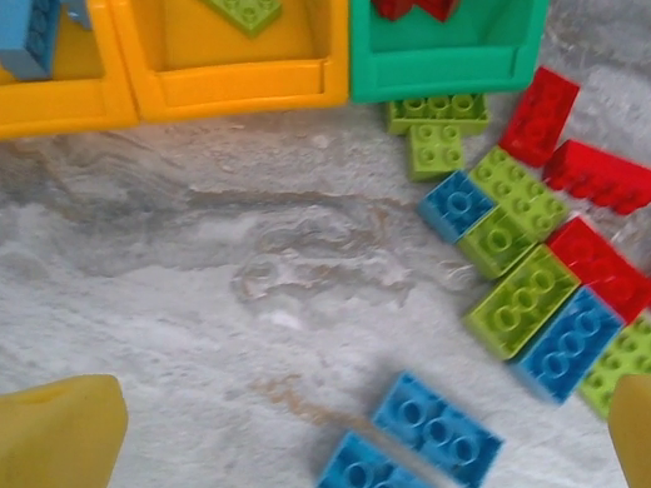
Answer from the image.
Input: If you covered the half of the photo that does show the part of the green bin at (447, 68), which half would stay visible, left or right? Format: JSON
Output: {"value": "left"}
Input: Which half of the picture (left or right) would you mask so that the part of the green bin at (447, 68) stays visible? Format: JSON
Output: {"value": "left"}
